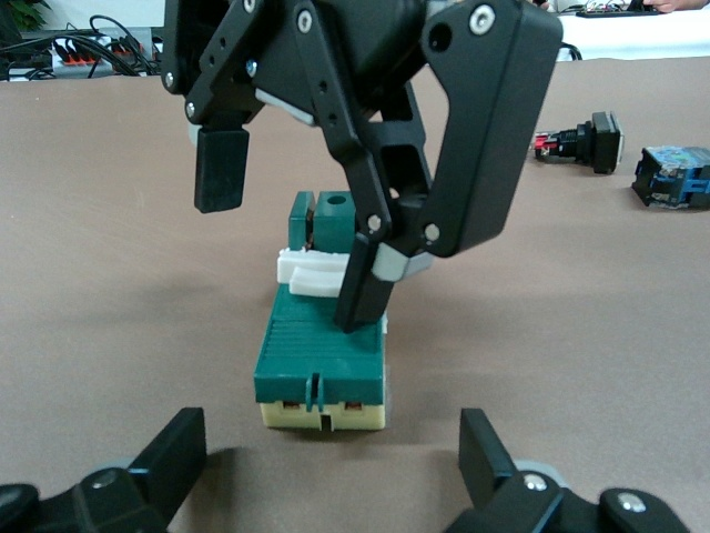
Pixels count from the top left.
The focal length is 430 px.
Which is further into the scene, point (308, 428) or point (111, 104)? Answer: Point (111, 104)
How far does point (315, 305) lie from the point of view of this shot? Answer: 16.6 centimetres
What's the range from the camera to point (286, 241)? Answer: 26.4 centimetres
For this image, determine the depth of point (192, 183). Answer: 33.8 centimetres
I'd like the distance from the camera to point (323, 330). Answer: 15.6 centimetres
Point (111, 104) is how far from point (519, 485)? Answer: 62.3 centimetres
